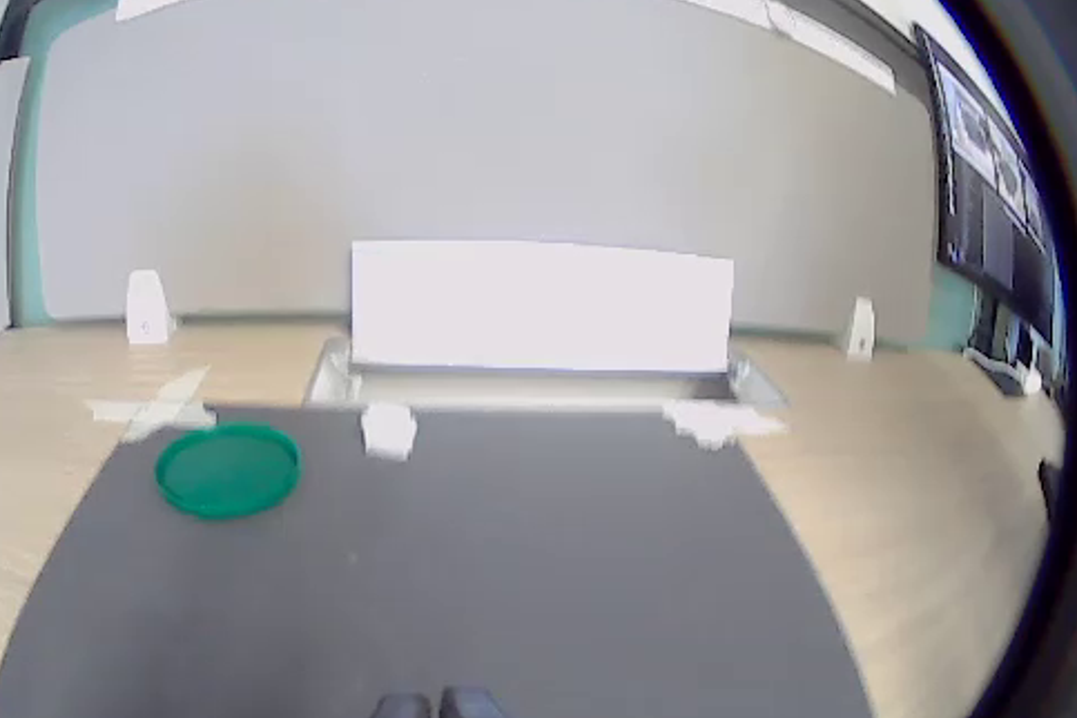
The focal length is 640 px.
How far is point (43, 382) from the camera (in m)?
0.416
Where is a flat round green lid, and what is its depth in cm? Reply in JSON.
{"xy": [228, 471], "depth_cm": 32.5}
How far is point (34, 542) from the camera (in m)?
0.243
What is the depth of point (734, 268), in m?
0.487
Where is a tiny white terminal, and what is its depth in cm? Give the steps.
Pixel: (386, 433)
Endpoints: (360, 425), (415, 436)
Size in pixels = √((415 - 360)² + (436 - 425)²) = 56 px
Physical size ≈ 3.3 cm
Depth = focal length · physical size / size in pixels = 640 · 3.3 / 56 = 37.7 cm
